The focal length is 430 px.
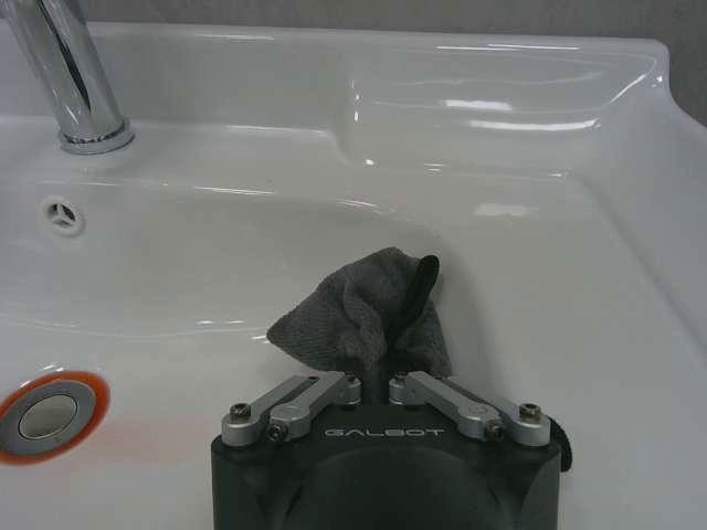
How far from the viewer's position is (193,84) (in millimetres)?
333

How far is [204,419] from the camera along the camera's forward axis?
0.287 meters

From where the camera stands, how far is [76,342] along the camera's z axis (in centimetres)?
32.3

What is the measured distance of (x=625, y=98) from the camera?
29.8cm

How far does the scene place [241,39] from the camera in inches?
12.29

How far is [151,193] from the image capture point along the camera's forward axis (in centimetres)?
29.0

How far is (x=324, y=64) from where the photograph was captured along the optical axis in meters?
0.316

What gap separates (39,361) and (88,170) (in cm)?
14.5

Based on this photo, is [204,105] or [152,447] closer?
[152,447]

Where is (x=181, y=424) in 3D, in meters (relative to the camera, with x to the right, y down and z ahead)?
(-0.111, 0.105, 0.287)

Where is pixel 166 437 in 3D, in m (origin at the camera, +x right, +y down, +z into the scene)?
(-0.120, 0.113, 0.284)

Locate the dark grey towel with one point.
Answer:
[370,315]

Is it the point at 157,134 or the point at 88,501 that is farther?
the point at 157,134

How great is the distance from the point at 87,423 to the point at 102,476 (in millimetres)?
38

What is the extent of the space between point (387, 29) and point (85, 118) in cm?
22.5

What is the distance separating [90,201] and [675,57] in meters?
0.435

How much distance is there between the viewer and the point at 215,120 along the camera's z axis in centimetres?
34.5

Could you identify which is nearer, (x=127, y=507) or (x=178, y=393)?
(x=127, y=507)
